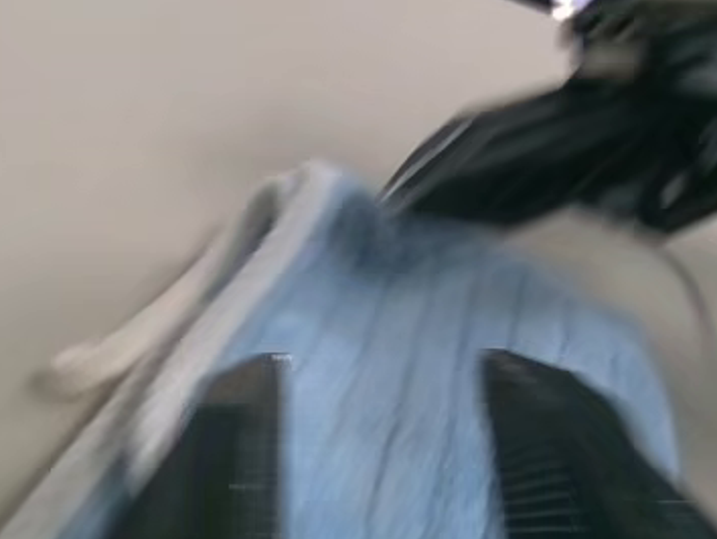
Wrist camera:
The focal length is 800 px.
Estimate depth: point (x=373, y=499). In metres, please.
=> 0.155 metres
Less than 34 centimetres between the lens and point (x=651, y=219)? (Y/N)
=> Y
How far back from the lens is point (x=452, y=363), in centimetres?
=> 19.0 centimetres
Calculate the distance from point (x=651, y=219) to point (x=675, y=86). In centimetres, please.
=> 3.6 centimetres
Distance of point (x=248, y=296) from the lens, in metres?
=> 0.188 metres
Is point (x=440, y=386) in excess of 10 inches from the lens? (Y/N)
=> N
